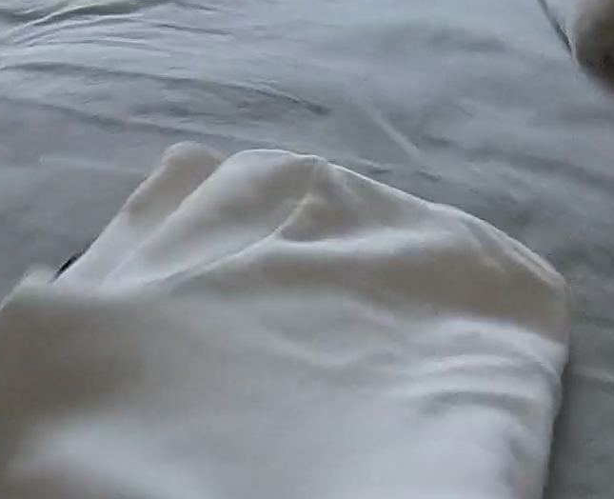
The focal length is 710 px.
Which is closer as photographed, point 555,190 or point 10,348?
point 10,348

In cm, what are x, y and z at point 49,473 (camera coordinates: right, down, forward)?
(-5.6, 4.9, 14.3)

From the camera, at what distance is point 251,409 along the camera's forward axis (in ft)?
0.62

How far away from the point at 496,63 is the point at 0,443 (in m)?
0.49

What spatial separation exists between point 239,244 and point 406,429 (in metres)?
0.10

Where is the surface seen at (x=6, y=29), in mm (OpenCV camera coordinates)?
(-229, -182, 509)

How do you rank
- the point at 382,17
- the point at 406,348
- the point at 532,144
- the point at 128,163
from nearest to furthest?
the point at 406,348, the point at 128,163, the point at 532,144, the point at 382,17

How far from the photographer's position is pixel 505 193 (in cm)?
36.8

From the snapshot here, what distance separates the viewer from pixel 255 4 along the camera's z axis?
1.968ft

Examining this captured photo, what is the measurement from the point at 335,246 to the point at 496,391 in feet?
0.26

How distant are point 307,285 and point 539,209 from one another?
0.582ft

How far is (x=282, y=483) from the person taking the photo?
0.502ft

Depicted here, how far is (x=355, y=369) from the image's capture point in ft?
0.69

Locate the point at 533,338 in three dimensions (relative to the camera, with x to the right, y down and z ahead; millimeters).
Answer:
(81, 29, 242)

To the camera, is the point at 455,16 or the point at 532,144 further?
the point at 455,16

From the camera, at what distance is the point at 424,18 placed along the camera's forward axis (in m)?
0.62

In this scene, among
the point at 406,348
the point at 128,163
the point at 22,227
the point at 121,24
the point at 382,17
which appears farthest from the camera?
the point at 382,17

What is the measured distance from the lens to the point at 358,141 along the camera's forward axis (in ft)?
1.29

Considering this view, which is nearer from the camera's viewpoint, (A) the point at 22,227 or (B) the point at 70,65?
(A) the point at 22,227

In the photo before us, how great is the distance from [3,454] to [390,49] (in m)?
0.45

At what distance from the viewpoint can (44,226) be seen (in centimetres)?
29.6

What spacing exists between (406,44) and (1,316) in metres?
0.43

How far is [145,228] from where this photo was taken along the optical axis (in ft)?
0.85
